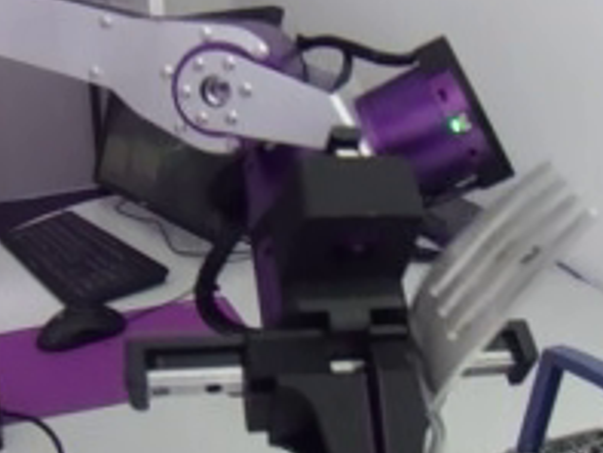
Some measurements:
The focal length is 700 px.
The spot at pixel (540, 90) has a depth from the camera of 1155 mm.
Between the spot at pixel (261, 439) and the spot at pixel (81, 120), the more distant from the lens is the spot at pixel (81, 120).
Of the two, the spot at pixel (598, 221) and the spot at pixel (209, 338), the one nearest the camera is the spot at pixel (209, 338).
